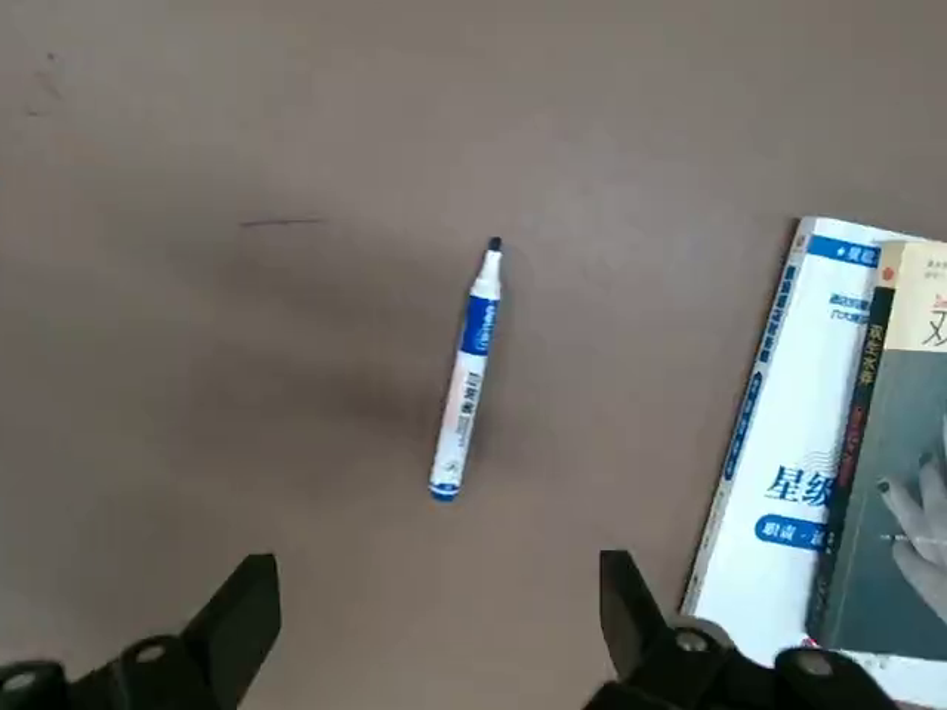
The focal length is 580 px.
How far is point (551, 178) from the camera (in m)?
0.278
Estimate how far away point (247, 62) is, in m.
0.270
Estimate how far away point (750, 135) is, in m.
0.272
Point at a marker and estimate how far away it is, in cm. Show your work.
Pixel: (468, 370)
Edge pixels: (441, 500), (496, 237)
Span in the image = sqrt((496 - 441)^2 + (500 - 237)^2) = 269 px
Physical span: about 13.6 cm
Distance from the camera = focal length * physical span / span in the image = 580 * 13.6 / 269 = 29.3 cm
